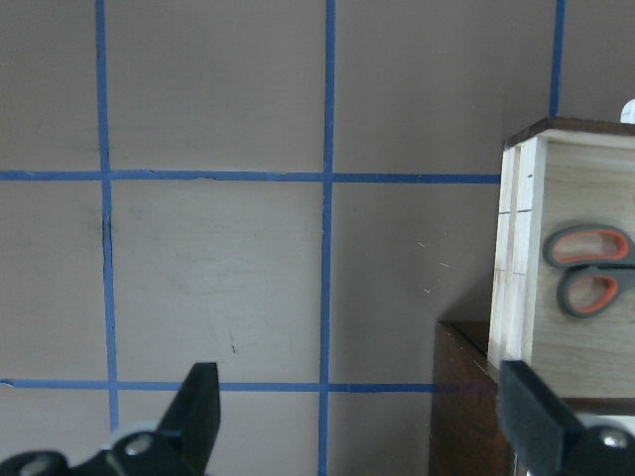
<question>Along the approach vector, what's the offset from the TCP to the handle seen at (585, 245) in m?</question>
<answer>0.238 meters</answer>
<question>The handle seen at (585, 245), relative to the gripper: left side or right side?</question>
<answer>right</answer>
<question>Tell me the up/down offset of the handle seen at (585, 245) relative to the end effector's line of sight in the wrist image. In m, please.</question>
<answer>up by 0.027 meters</answer>
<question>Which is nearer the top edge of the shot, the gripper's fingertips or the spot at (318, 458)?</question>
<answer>the gripper's fingertips</answer>
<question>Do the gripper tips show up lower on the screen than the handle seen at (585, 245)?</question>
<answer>yes</answer>
